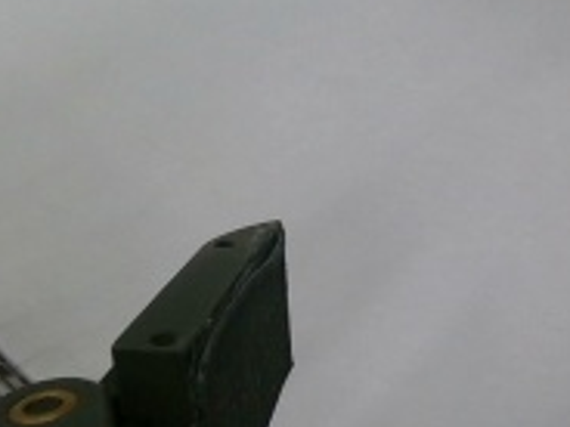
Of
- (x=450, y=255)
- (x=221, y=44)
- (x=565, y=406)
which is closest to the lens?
(x=565, y=406)

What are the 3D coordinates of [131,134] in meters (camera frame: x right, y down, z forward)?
(-0.046, -0.024, 0.229)

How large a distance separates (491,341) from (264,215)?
81 millimetres

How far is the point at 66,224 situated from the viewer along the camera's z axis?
217mm

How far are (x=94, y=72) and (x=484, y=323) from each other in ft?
0.490

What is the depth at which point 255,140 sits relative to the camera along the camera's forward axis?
0.227 meters

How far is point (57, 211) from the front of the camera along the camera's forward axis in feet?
0.719

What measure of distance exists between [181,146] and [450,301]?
0.098m

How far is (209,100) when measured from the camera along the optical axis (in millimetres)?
233

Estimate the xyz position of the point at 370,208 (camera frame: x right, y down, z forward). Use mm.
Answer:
(28, -1, 216)

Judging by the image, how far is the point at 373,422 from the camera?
0.189 metres

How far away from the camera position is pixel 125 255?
213mm

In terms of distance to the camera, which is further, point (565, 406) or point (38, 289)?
point (38, 289)

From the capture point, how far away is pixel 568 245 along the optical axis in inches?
8.20

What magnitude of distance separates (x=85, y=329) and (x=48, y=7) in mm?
112

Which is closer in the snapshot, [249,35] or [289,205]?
[289,205]

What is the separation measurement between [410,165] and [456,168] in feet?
0.051

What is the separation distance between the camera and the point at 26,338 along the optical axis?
204 millimetres

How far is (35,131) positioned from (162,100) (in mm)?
39

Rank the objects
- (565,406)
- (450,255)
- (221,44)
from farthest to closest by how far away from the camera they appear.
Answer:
(221,44) > (450,255) > (565,406)

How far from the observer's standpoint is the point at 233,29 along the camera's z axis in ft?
0.803

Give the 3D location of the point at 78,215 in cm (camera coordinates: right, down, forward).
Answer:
(-5.9, 0.1, 21.8)
